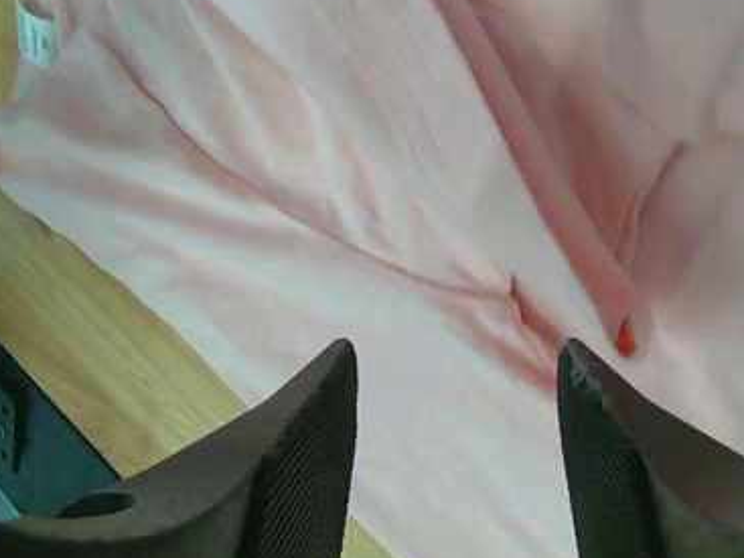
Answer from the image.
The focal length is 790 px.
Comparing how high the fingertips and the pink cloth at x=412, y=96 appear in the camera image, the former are lower.
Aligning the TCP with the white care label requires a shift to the left.
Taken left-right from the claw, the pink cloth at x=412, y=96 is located 0.012 meters left.
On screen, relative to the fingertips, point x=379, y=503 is lower.
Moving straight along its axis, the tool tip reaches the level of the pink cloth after 0.076 meters.
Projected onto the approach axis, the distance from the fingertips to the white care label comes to 0.210 meters.
